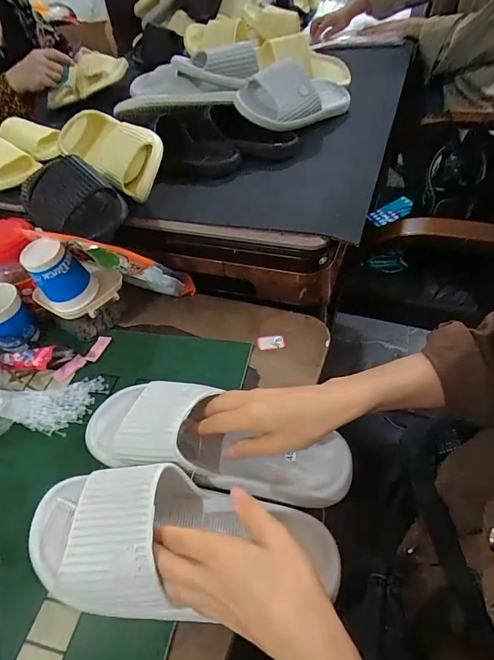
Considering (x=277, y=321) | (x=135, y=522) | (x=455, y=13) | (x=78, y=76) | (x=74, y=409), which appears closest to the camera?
(x=135, y=522)

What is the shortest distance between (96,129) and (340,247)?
477mm

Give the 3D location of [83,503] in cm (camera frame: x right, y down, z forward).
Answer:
(-15.2, 16.1, 35.1)

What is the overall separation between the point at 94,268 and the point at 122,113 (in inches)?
13.74

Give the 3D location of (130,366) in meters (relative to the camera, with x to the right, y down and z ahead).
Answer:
(-0.163, 0.050, 0.528)

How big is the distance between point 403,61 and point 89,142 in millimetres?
841

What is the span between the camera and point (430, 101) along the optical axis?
1.18 m

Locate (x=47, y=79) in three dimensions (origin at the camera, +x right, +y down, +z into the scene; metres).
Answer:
(-0.463, -0.581, 0.879)

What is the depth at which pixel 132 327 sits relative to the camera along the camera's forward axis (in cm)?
58.6

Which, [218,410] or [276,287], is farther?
[276,287]

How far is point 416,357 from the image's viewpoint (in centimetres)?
39.0

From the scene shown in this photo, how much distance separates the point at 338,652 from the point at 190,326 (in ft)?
1.42

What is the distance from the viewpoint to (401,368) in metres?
0.38

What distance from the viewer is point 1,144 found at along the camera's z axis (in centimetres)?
75.1

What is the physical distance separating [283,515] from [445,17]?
1353mm

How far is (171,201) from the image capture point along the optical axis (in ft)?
2.29

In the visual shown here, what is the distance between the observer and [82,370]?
20.92 inches

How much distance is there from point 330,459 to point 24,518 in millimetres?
328

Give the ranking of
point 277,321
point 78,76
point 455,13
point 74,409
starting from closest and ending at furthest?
point 74,409 < point 277,321 < point 78,76 < point 455,13

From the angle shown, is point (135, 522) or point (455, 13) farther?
point (455, 13)

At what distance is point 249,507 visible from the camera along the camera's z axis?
29.9 centimetres

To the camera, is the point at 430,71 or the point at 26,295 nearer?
the point at 26,295

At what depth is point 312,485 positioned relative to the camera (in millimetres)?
375
